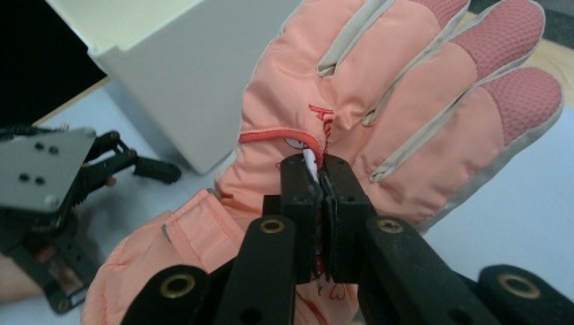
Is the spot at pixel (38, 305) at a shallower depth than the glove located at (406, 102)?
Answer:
no
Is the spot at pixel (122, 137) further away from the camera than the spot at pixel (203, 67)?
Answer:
yes
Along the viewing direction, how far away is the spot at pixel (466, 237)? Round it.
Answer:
Roughly 22cm from the viewpoint.
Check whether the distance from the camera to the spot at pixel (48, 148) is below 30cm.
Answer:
yes
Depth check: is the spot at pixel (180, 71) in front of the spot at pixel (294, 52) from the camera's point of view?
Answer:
no
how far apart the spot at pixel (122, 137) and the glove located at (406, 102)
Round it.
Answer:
They're about 33cm apart.
